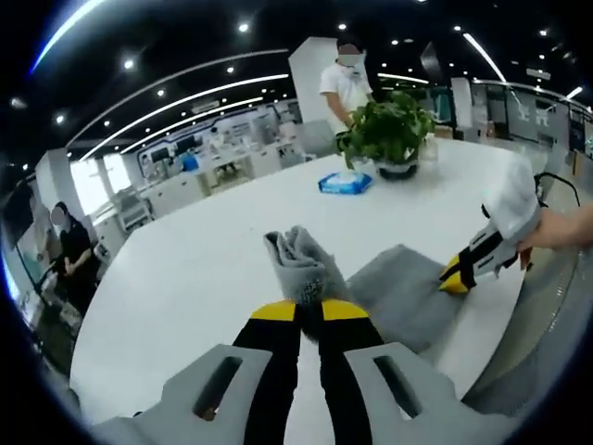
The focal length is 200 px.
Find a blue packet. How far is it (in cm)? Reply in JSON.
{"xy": [345, 183], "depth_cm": 64.1}
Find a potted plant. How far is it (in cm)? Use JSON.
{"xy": [387, 133], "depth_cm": 56.8}
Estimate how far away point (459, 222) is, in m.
0.368
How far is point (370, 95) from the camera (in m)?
1.334
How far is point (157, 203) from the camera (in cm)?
203.0
